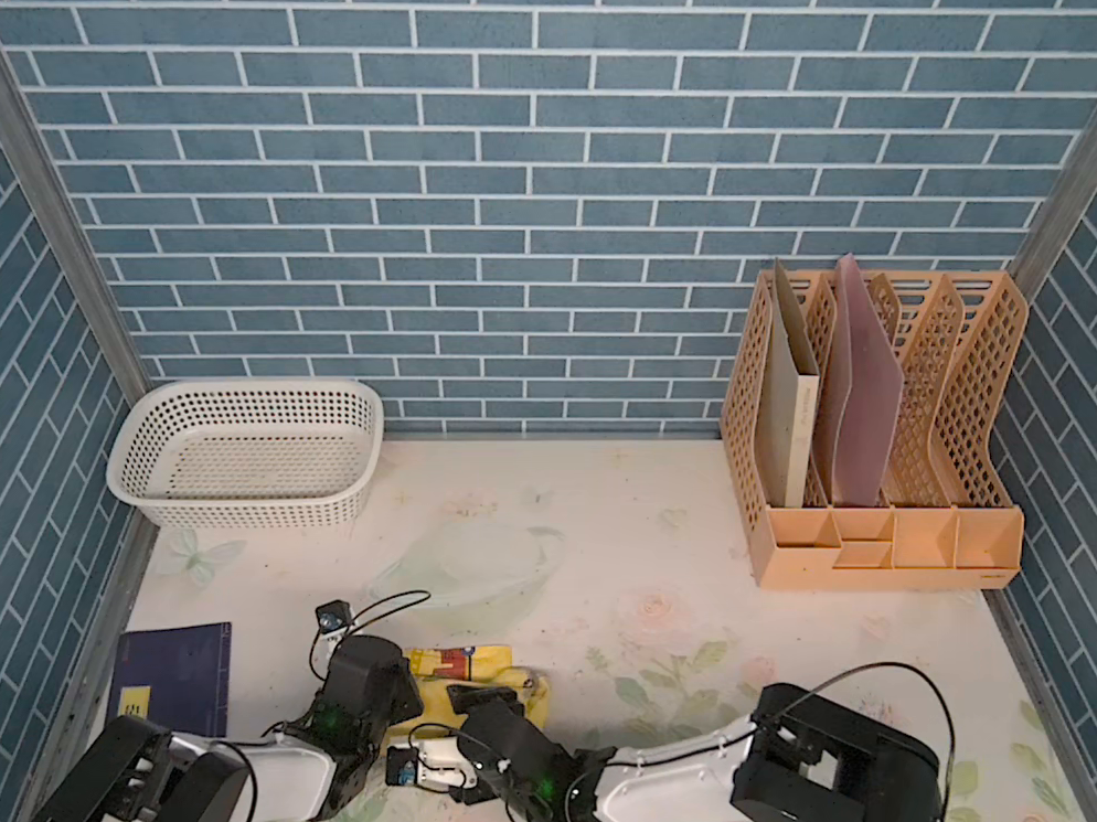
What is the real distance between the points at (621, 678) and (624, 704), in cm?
3.4
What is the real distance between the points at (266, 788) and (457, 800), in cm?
29.7
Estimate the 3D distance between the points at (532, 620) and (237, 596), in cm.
38.4
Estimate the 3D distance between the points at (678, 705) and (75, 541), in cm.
78.2
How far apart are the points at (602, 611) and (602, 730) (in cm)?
15.7
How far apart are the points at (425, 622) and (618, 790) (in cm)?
43.1
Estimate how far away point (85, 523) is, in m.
1.064
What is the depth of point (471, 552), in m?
1.102
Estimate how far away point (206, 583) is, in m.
1.066
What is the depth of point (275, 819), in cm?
60.8
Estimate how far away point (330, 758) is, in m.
0.668
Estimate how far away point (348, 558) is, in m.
1.097
